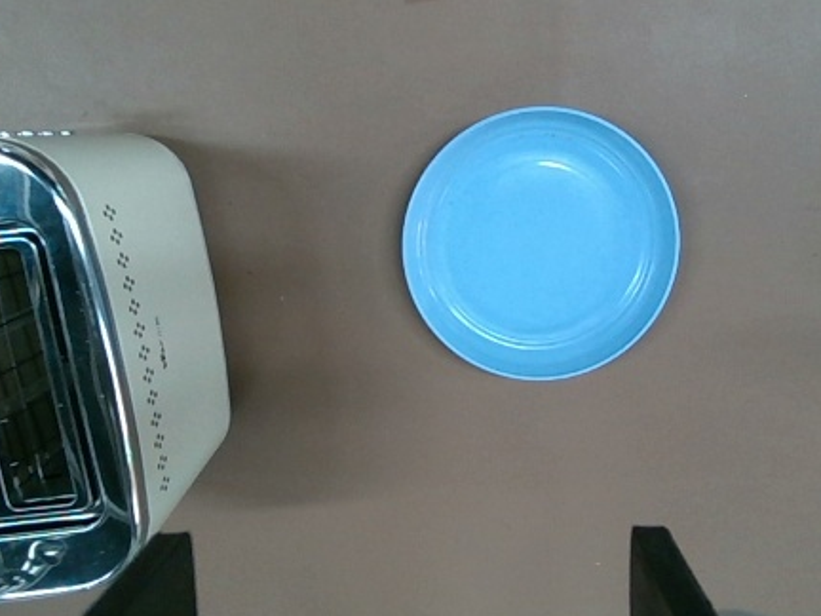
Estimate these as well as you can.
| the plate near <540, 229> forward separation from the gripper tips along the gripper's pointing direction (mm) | 383 |
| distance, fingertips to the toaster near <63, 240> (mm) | 281 |
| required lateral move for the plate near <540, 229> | right |
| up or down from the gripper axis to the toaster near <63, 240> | up |
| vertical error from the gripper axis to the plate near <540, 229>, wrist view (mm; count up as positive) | 56 |
